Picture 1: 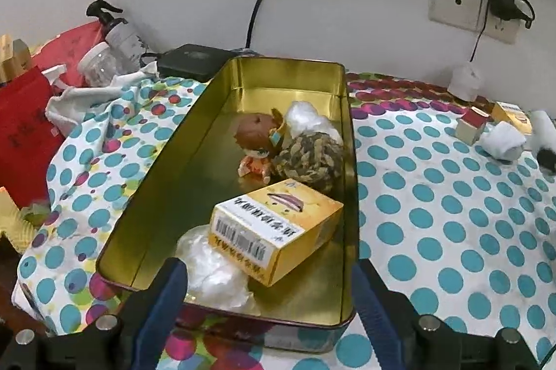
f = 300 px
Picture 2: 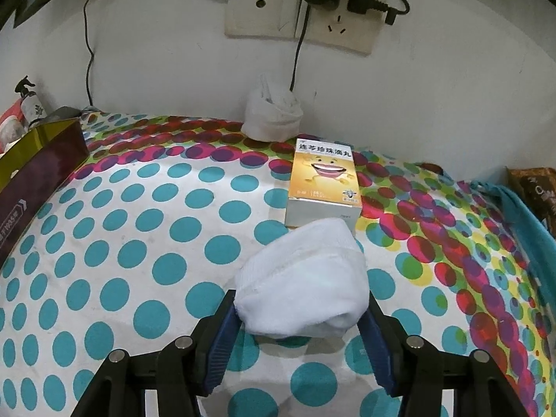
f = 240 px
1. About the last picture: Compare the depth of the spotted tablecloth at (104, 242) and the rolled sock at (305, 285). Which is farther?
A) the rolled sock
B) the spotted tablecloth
B
